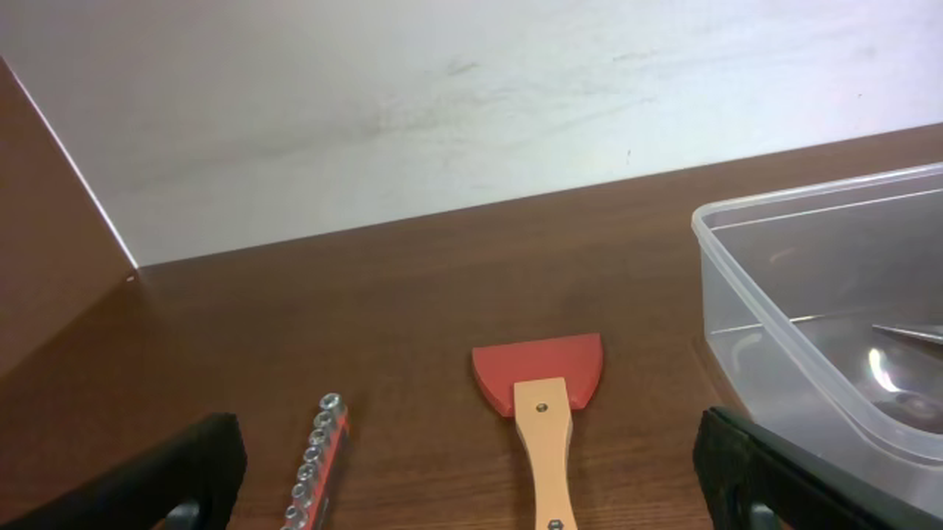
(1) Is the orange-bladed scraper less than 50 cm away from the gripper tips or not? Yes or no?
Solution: Yes
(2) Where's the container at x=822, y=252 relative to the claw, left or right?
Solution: The container? right.
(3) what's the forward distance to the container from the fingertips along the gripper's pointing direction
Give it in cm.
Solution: Something like 20.7 cm.
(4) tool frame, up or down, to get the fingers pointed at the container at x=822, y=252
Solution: It's down in the gripper's frame.
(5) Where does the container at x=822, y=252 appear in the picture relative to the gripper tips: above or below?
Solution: In the picture, the container at x=822, y=252 is above the gripper tips.
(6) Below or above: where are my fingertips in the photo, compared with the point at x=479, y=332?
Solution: The fingertips appear below the point at x=479, y=332 in the photo.
